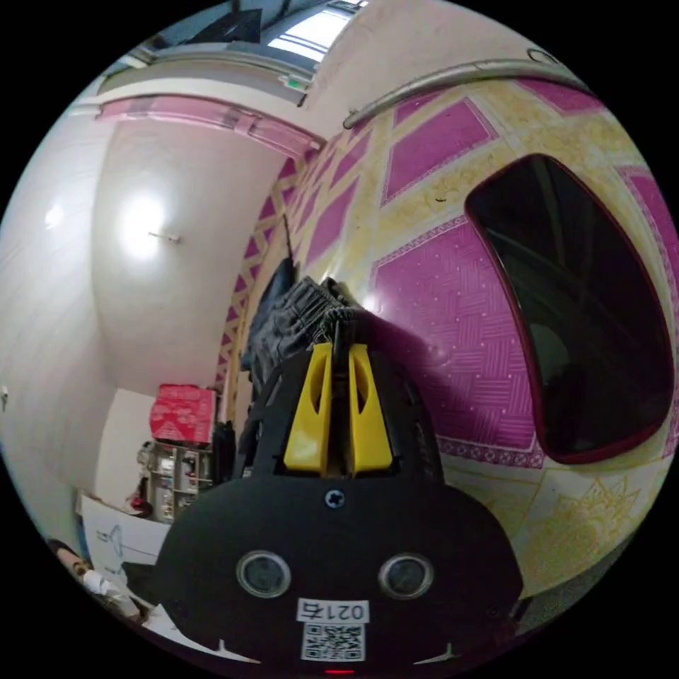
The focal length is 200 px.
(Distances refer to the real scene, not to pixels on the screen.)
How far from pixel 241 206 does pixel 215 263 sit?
56.6cm

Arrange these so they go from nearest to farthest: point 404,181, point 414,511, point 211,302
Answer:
point 414,511 < point 404,181 < point 211,302

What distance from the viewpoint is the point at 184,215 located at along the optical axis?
1133mm

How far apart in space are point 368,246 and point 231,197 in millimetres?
1689

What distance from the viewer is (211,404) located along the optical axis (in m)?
2.418

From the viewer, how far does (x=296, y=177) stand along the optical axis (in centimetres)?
121.7

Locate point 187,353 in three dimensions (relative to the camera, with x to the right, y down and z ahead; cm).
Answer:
(-191.1, 11.1, 205.7)

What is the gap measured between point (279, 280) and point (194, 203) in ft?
5.099

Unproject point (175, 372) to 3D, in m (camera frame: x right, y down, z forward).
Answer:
(-2.272, 0.375, 2.172)

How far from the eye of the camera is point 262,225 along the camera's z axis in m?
1.411

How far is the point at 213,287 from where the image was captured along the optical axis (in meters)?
1.658

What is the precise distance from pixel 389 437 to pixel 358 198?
1.196 feet

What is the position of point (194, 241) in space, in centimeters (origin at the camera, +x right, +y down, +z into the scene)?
(-125.7, -89.4, 131.3)

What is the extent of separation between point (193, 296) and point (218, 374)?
4.010 ft

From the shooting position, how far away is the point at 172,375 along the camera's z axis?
86.51 inches

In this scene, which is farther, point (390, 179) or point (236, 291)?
point (236, 291)

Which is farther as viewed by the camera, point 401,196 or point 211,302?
point 211,302

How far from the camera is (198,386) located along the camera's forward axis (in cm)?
246.4

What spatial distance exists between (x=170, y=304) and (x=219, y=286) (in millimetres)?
607

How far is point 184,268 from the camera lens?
1.426 meters

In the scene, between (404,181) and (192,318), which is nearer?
(404,181)

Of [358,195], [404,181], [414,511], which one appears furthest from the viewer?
[358,195]

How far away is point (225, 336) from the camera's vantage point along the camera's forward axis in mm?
2059
